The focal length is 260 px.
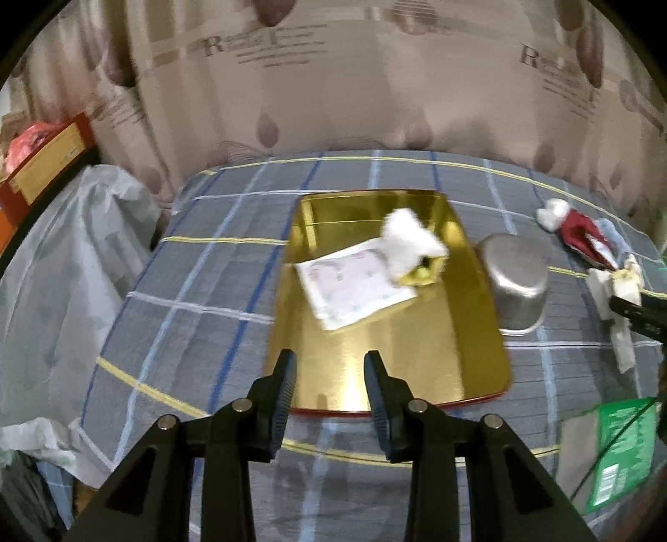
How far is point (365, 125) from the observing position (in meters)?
0.393

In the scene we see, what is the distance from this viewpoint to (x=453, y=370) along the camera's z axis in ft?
0.645

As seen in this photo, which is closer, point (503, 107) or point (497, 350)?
point (497, 350)

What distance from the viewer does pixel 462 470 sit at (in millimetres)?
143

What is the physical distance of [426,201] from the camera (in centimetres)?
28.3

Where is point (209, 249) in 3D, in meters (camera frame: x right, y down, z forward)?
(-0.166, -0.053, 0.324)

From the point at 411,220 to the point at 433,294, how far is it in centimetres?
7.7

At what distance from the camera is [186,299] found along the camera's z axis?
0.275 m

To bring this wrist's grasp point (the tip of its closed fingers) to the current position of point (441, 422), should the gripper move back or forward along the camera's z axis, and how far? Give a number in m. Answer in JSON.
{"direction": "back", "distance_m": 0.065}

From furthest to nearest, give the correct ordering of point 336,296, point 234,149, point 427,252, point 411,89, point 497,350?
point 234,149, point 411,89, point 336,296, point 427,252, point 497,350

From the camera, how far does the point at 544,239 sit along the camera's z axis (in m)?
0.274

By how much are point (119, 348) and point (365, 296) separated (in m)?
0.310

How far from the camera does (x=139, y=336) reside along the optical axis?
0.812 ft

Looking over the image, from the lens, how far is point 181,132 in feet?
1.251

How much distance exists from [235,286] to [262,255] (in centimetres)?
5.2

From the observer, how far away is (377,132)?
15.74 inches

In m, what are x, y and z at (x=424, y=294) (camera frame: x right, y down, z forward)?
(0.095, 0.007, 0.244)

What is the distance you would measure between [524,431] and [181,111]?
68.7 cm

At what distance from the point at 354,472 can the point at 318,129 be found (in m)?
0.509

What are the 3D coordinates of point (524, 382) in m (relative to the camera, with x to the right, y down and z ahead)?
(0.181, 0.089, 0.174)

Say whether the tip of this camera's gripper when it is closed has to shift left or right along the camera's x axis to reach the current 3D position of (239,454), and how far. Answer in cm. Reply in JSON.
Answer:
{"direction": "left", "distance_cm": 2.4}

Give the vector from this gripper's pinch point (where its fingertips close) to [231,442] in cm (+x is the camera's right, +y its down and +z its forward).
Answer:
(-2.7, 0.9, -7.2)

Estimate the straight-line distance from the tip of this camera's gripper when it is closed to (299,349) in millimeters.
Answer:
99

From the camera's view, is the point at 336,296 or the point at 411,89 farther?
the point at 411,89

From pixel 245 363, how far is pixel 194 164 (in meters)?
0.468

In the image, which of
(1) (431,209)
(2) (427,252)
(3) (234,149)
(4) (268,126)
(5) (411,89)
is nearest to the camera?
(2) (427,252)

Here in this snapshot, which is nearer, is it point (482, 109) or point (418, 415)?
point (418, 415)
